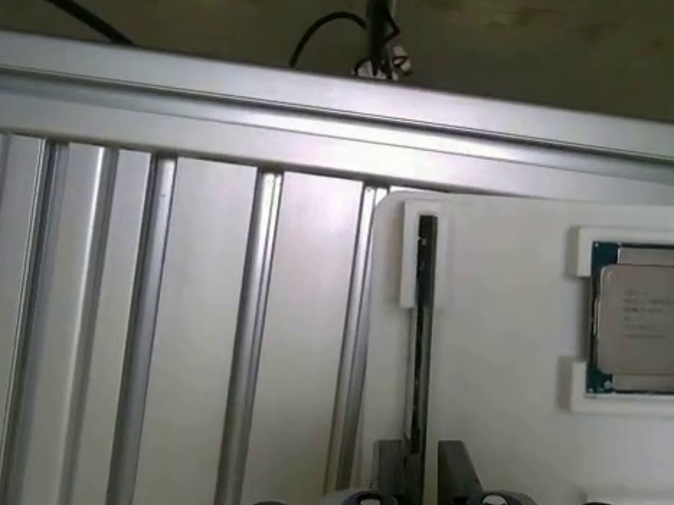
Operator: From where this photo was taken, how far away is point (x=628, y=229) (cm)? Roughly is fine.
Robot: Close to 19 centimeters.
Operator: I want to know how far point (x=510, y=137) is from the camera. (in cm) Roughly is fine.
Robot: 21 centimeters or so.
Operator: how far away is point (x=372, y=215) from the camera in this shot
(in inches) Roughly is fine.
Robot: Approximately 8 inches.
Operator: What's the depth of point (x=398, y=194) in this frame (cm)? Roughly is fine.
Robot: Looks like 20 centimeters.
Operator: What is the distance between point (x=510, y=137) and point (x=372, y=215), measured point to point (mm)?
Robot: Around 59 millimeters, point to point.
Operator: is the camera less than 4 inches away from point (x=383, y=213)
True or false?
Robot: False.
